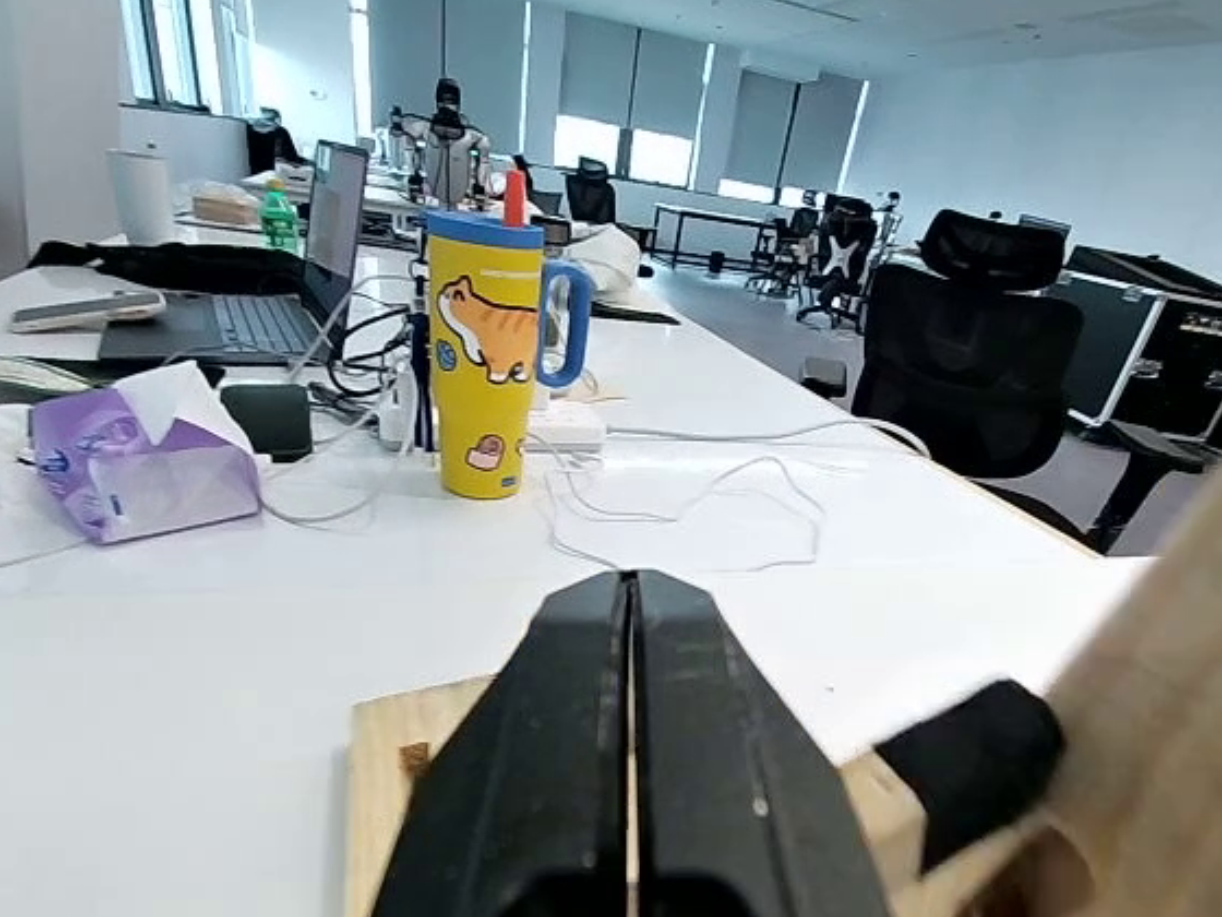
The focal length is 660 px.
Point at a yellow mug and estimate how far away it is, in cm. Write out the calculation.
Pixel: (487, 274)
Edges: (507, 225), (515, 492)
Size in the image = sqrt((515 - 507)^2 + (492 - 225)^2) = 267 px
Actual size ≈ 20.6 cm
Depth = focal length * actual size / size in the image = 660 * 20.6 / 267 = 50.9 cm
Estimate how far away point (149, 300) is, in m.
0.844
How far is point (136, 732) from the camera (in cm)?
29.9
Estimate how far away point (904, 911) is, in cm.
11.0
